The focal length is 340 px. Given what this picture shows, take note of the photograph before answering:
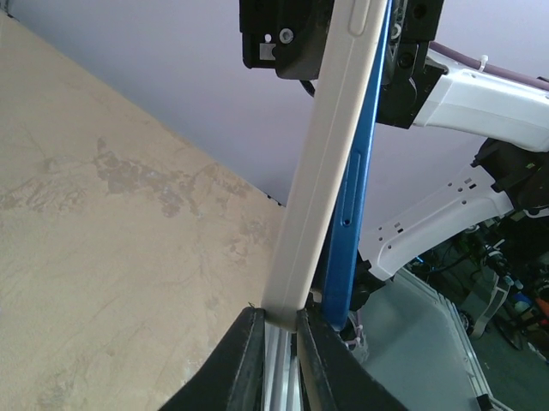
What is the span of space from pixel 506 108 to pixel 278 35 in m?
0.27

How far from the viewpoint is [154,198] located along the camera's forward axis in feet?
1.71

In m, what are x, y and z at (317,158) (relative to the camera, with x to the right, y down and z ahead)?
(0.010, -0.012, 0.083)

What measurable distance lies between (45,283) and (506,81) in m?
0.50

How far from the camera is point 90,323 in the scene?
1.125 ft

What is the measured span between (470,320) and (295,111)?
1.65 metres

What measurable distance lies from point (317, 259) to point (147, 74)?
0.72m

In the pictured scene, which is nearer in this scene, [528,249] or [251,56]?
[251,56]

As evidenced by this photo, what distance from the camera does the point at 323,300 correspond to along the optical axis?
0.304 ft

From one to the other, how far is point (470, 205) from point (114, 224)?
1.498ft

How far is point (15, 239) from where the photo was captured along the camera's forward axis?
0.35m

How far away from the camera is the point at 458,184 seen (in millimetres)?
439

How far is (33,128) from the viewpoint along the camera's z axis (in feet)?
1.52

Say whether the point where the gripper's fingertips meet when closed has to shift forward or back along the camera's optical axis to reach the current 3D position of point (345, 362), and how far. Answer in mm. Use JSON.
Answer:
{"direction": "back", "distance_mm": 33}

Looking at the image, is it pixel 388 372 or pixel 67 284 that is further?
pixel 388 372

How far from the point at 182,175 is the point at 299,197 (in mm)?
548

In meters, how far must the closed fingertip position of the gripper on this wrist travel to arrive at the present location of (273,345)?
0.42

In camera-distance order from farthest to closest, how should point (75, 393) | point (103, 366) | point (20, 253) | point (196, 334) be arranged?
point (196, 334) → point (20, 253) → point (103, 366) → point (75, 393)

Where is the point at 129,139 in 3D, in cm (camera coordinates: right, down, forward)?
(-25.2, -11.7, 57.6)

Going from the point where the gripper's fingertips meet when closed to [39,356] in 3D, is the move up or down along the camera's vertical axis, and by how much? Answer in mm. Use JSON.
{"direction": "down", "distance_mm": 101}

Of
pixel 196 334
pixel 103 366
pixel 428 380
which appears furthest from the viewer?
pixel 428 380

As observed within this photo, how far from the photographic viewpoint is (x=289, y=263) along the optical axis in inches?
3.47

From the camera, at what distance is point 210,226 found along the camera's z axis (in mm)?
559

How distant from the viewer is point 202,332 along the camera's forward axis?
1.369 feet

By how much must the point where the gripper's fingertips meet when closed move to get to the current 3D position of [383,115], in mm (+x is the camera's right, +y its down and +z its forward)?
(86, -108, 177)

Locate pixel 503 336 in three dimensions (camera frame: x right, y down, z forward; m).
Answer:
(2.365, 1.344, 3.433)

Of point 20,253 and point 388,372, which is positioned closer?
point 20,253
